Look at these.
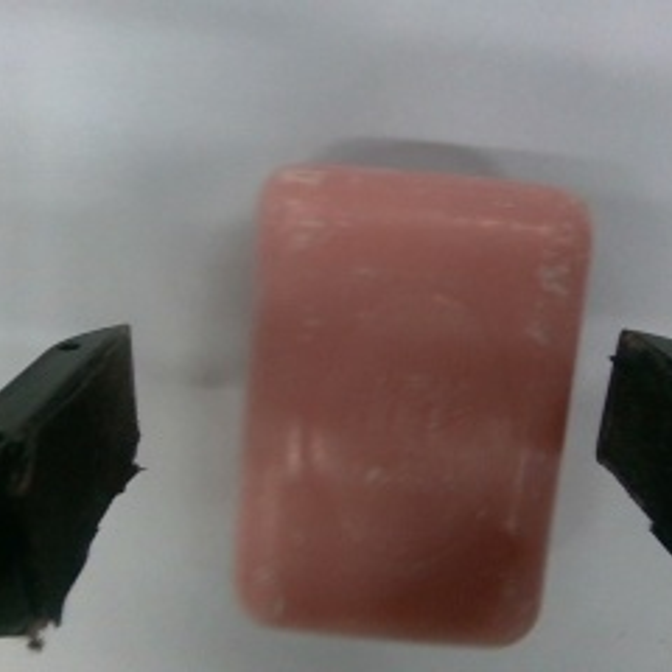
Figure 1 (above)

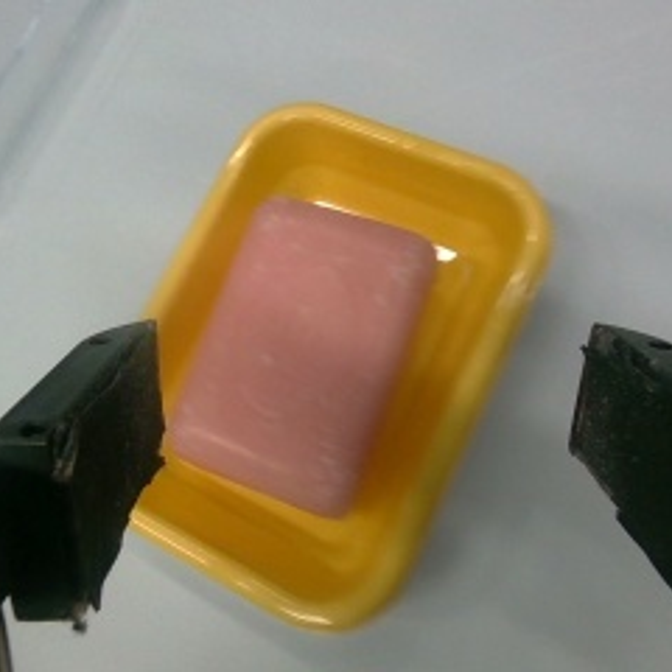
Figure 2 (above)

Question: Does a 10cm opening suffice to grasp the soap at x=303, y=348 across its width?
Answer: yes

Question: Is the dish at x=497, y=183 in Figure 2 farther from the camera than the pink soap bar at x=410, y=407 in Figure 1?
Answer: yes

